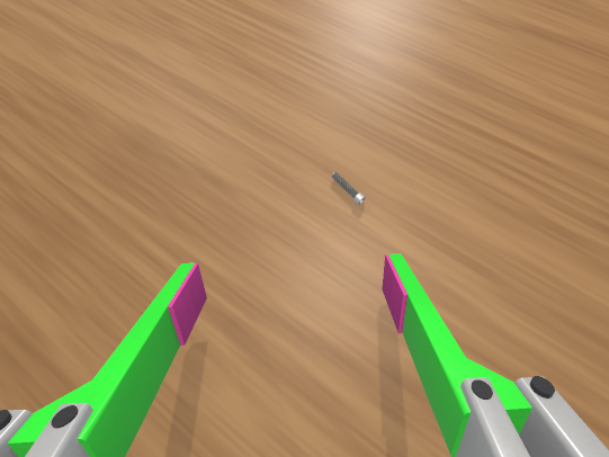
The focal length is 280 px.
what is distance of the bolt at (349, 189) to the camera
I'd estimate 0.147 meters.
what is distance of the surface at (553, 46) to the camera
I'd estimate 0.154 meters.
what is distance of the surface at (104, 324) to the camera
I'd estimate 0.154 meters.
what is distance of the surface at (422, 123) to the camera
I'd estimate 0.155 meters.
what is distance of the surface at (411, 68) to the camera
I'd estimate 0.164 meters.
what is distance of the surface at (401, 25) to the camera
I'd estimate 0.172 meters.
